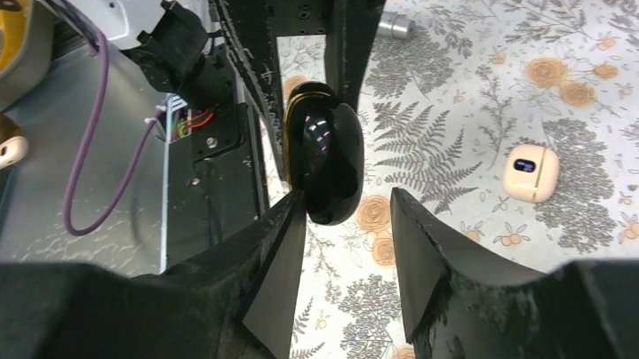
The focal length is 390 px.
To line up with the pale case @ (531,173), the gripper must shift right.
The pale case has a depth from the camera of thirty-four centimetres.
